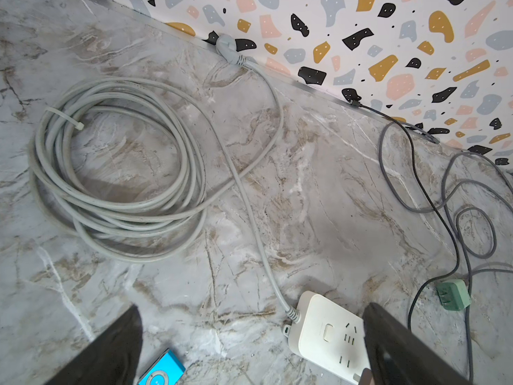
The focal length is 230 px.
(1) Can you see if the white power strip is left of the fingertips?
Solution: No
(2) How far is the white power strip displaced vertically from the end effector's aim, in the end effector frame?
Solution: It's 0.214 meters down.
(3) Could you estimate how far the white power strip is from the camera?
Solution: Depth: 0.301 meters.
